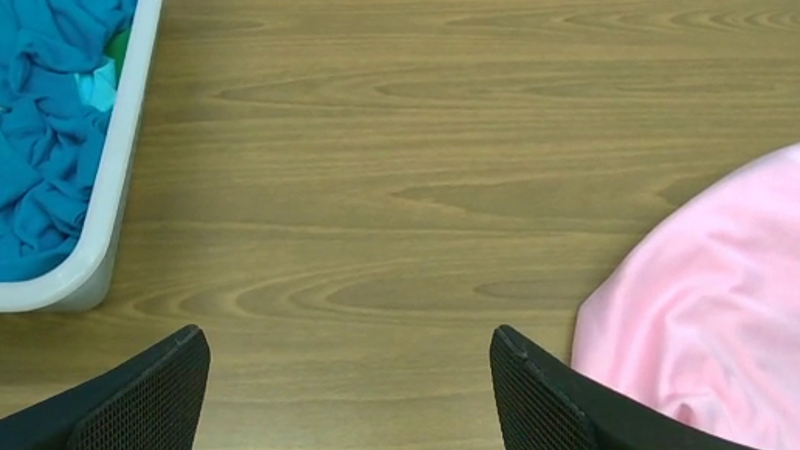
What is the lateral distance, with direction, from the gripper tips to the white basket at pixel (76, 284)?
Should be 127 millimetres left.
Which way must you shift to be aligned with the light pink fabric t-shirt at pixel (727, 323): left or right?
I'm going with right.
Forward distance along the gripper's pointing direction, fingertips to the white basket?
87 millimetres forward.
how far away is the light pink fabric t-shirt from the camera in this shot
380 millimetres from the camera.
